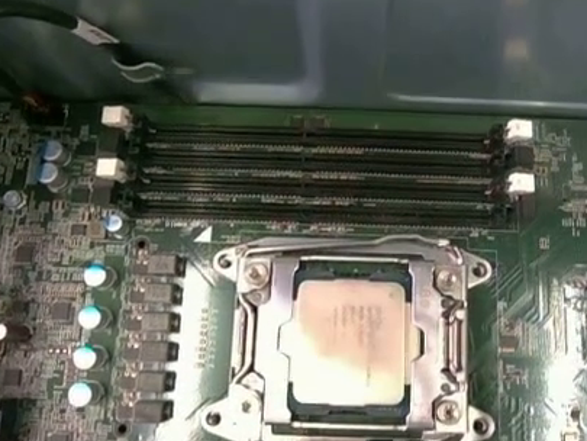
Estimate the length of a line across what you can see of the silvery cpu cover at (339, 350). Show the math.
Real span ≈ 6.9 cm
Opposite edges: (338, 437), (342, 240)
Span in the image = √((342 - 338)² + (437 - 240)²) = 197 px
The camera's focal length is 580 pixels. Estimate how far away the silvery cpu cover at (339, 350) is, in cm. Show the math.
Depth = focal length · real span / span in the image = 580 · 6.9 / 197 = 20.3 cm
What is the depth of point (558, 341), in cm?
21.0
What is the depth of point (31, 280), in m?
0.210
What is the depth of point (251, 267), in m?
0.206
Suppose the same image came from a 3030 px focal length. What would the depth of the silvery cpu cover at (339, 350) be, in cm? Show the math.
Depth = focal length · real span / span in the image = 3030 · 6.9 / 197 = 106.1 cm
